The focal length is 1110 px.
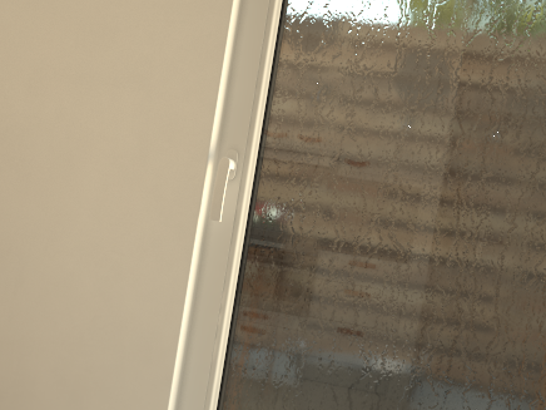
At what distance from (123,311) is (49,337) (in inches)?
8.4

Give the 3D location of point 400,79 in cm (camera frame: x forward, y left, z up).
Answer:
(275, -31, 30)

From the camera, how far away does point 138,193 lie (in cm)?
277

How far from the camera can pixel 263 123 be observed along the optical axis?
2.82 meters

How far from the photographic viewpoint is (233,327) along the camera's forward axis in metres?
2.81

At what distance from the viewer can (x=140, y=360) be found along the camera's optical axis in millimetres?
2740

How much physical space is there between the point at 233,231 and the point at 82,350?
0.49 metres

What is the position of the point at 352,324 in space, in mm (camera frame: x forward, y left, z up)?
(2748, -194, -293)

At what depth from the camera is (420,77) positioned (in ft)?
9.00

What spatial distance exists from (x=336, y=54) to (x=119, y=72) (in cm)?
54

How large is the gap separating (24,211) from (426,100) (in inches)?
41.3

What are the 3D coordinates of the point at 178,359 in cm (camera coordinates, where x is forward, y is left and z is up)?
(274, 24, -38)

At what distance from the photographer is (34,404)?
9.18ft

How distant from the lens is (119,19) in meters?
2.80

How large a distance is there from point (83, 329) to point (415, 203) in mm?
883

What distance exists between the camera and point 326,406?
2.75m

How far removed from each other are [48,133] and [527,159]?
119 cm

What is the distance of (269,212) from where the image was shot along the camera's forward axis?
2.81 metres
